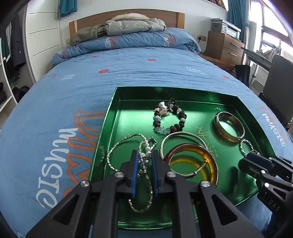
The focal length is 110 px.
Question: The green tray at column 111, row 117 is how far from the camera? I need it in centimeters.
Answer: The green tray at column 111, row 117 lies at roughly 17.1 cm from the camera.

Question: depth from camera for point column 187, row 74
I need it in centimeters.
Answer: Point column 187, row 74 appears at a camera distance of 37.3 cm.

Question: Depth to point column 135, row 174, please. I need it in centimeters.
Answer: The z-distance from the camera to point column 135, row 174 is 7.8 cm.

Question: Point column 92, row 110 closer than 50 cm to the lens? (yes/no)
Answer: yes

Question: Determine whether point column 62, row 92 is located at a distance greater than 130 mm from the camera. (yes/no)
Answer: yes

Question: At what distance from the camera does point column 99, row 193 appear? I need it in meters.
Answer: The range from the camera to point column 99, row 193 is 0.061 m.

